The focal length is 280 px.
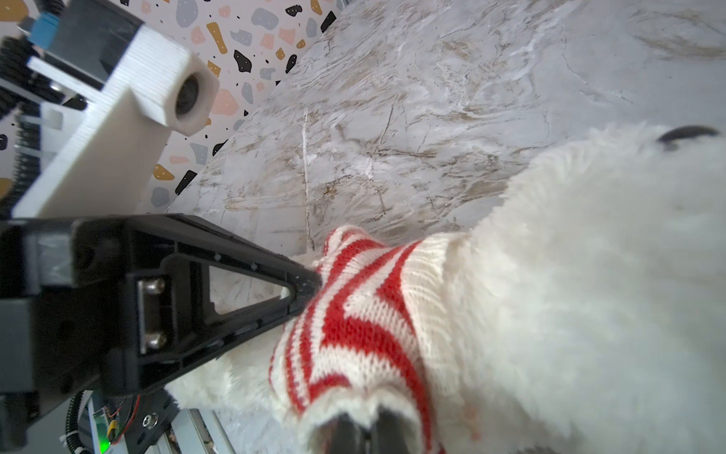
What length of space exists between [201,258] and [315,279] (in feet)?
0.16

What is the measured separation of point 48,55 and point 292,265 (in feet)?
0.38

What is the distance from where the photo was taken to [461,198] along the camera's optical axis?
0.27m

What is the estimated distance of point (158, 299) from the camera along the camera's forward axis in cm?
11.5

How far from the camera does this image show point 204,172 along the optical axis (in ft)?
1.75

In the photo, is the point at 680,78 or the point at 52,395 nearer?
the point at 52,395

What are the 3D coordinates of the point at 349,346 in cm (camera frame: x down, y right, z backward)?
(3.3, -0.4, -8.2)

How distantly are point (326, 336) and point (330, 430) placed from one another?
0.03 meters

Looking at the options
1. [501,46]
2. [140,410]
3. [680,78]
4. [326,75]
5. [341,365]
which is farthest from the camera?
[326,75]

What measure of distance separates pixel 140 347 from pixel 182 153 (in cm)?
57.6

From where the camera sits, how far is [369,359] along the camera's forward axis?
3.04 inches

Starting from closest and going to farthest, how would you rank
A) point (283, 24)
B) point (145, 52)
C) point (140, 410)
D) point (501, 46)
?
point (145, 52)
point (140, 410)
point (501, 46)
point (283, 24)

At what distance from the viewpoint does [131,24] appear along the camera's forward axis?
0.11 m

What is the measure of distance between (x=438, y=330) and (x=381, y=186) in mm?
246

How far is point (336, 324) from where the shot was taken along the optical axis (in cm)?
9.0

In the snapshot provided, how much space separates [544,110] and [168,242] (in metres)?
0.34

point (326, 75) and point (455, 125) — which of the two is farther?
point (326, 75)

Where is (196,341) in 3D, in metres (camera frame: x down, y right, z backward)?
(0.047, -0.073, -0.123)

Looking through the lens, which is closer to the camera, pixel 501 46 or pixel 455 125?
pixel 455 125

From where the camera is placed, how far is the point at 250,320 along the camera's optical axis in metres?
0.13

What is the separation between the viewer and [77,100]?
0.376ft

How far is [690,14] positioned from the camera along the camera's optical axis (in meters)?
0.27

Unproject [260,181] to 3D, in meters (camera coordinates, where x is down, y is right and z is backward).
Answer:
(-0.066, -0.160, -0.435)
